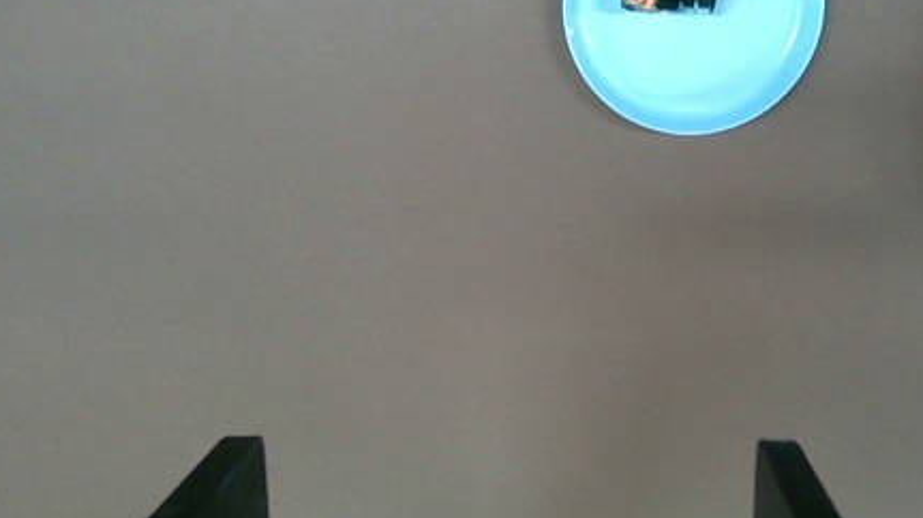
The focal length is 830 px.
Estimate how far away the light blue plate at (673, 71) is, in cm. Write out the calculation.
Physical size ≈ 18.5 cm
Edge pixels: (564, 3), (823, 3)
Apparent size = 823 - 564 = 259 px
Depth = focal length × physical size / apparent size = 830 × 18.5 / 259 = 59.3 cm
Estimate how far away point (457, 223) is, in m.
0.658
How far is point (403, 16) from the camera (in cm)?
62.3
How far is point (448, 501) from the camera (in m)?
0.715
